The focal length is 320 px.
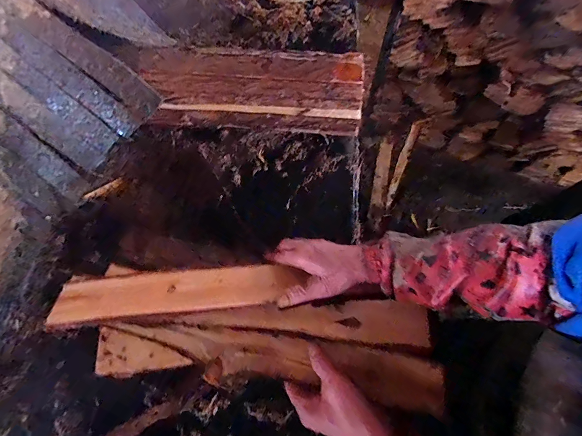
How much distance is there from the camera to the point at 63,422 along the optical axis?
1.441ft

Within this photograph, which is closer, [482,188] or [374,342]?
[374,342]

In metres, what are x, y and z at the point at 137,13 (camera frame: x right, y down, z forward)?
(-0.314, -0.418, 0.662)

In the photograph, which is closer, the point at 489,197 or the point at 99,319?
the point at 99,319

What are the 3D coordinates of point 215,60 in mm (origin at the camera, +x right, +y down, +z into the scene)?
(-132, -275, 565)

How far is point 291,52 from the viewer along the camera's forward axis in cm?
57.4

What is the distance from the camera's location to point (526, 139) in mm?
1225

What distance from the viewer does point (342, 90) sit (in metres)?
0.561

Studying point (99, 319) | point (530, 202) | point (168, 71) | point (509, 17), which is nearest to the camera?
point (99, 319)

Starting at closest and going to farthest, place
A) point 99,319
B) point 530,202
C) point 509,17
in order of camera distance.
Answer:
point 99,319, point 509,17, point 530,202

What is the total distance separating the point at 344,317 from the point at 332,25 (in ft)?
2.197

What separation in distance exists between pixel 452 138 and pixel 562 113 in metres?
0.351

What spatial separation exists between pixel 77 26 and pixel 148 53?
0.334 feet

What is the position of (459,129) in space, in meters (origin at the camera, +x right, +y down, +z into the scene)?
(0.680, -0.357, 1.304)

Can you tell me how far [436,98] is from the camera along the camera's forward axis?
122.6 centimetres

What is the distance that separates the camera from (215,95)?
56.2cm

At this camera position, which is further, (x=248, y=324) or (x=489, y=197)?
(x=489, y=197)

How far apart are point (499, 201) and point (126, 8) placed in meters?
1.506

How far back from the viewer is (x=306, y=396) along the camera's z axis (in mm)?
388

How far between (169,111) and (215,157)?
11.1 cm

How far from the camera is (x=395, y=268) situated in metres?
0.396

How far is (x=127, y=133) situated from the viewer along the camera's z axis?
578 mm

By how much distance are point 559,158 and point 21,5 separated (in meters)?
1.584
